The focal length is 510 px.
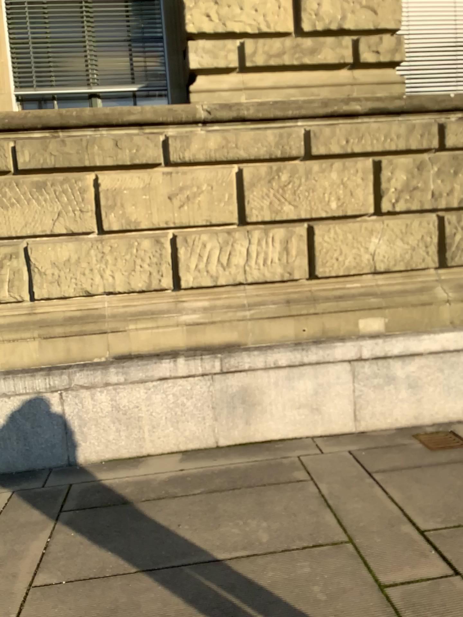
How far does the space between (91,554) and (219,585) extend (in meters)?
0.79

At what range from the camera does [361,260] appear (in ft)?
14.5

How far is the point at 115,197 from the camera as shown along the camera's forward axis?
4.08 meters

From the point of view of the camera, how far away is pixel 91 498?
3365 mm

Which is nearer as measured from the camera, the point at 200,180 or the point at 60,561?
the point at 60,561

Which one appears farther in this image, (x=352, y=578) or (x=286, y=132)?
(x=286, y=132)

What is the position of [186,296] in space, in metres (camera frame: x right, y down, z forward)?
(-0.37, -0.04, 4.23)

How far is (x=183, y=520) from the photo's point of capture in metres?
3.03

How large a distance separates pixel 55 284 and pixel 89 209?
2.16 ft

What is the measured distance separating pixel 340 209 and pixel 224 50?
1617 mm

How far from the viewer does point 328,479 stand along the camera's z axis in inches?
135

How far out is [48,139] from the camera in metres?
3.99

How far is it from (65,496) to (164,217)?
7.25 feet

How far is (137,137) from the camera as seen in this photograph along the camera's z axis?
404 centimetres

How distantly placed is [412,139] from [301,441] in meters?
2.65

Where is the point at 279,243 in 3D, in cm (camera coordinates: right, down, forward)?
(42, -49, 429)

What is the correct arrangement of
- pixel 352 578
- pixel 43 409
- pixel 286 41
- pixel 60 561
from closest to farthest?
1. pixel 352 578
2. pixel 60 561
3. pixel 43 409
4. pixel 286 41

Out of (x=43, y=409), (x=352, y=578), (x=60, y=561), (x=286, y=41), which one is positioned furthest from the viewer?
(x=286, y=41)

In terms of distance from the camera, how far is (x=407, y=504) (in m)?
3.04

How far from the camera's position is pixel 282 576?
2451 mm

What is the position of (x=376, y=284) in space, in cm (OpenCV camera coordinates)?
(127, -15, 443)

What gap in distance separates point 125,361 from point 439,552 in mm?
2557

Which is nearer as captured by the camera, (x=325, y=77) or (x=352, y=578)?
(x=352, y=578)
